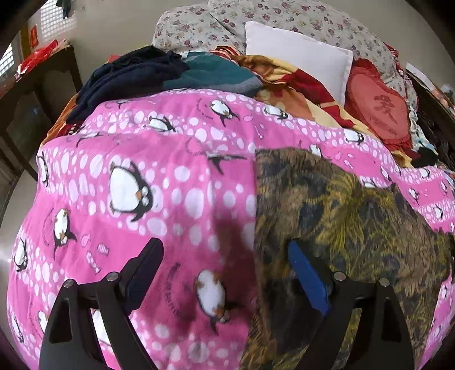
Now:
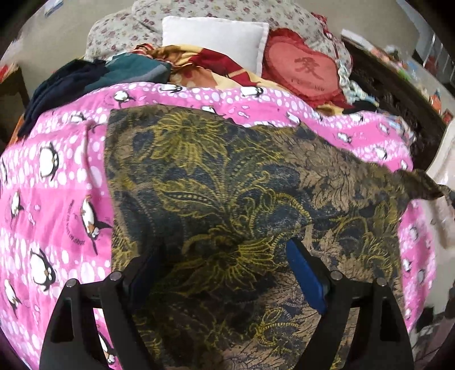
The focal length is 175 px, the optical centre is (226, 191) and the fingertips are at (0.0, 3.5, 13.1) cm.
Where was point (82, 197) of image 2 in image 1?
[198, 266]
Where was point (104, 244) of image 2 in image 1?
[233, 330]
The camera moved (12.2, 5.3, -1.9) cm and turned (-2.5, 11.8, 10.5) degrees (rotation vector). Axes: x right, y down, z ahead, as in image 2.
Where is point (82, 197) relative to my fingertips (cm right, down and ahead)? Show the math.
Match in image 1: (198, 266)
Lens distortion: too large to triangulate
Depth by eye ≈ 14.1 cm
Right of the camera ≈ -15.5 cm
Down from the camera ≈ 0.6 cm
From the fingertips = (right, down, depth) − fingertips = (-15.5, 0.6, 14.1) − (0.0, 3.5, 13.1) = (-15.5, -2.9, 1.0) cm
Is that point where the fingertips would close? no
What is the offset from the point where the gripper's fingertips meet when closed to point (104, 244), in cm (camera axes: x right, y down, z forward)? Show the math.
Match in image 1: (233, 330)
Lens distortion: too large to triangulate
Depth by eye ≈ 13.6 cm
Right of the camera ≈ -12.0 cm
Down from the camera ≈ 5.3 cm
From the fingertips = (right, down, depth) − fingertips = (-12.0, 5.3, 13.6) − (0.0, 3.5, 13.1) = (-12.0, 1.8, 0.5) cm
Is that point where the fingertips would close? no
